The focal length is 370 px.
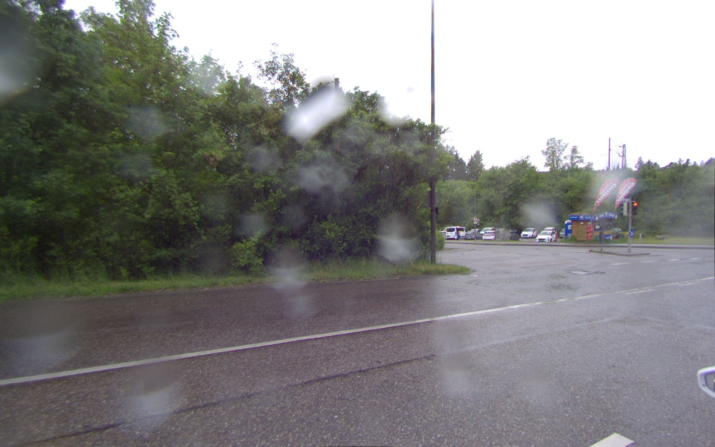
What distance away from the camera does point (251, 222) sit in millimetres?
11130

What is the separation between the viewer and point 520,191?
207 ft

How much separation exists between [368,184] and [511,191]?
59.0m

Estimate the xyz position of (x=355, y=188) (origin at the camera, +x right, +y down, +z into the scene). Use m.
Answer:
(-0.16, -1.24, 12.49)

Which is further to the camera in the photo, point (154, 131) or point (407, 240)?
point (407, 240)

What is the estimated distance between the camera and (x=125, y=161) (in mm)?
9174

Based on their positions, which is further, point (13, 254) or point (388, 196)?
point (388, 196)

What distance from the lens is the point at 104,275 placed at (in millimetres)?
8607

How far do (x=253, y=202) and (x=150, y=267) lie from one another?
2979 millimetres

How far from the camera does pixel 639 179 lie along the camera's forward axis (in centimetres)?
5502

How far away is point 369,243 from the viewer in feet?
40.7

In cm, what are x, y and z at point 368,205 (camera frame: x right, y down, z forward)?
(27, -68, 1218)

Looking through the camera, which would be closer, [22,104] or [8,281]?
[8,281]

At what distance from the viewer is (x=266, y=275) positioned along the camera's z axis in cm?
961

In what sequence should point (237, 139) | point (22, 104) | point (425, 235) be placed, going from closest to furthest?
point (22, 104), point (237, 139), point (425, 235)

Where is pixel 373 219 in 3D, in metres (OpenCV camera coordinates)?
(0.51, -0.22, 13.74)

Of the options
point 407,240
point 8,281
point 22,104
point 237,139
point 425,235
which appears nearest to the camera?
point 8,281

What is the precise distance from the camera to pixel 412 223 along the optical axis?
13.3 meters

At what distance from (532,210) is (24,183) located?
63.8 m

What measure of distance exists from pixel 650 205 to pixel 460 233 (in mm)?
27249

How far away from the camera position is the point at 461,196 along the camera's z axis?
7479cm

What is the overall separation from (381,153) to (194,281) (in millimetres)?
6342

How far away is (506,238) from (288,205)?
118 feet
